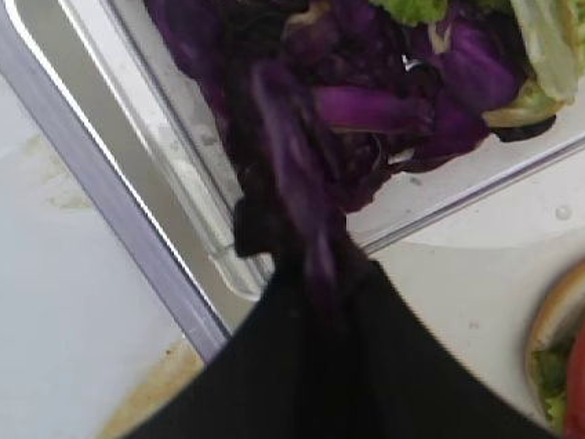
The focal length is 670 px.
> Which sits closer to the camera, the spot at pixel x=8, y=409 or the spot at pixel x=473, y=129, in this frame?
That's the spot at pixel x=473, y=129.
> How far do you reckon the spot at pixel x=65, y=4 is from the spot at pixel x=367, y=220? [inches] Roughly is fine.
Around 5 inches.
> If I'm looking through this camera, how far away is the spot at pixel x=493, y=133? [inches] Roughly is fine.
It's roughly 9 inches from the lens.
